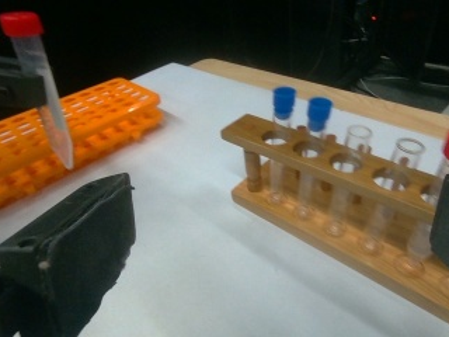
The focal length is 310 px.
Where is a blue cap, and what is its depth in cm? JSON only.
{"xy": [320, 104], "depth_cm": 20.1}
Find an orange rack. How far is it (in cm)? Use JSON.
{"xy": [9, 164], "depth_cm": 31.9}
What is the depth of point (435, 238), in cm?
8.3
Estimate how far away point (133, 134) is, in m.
0.404
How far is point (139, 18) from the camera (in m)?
1.218
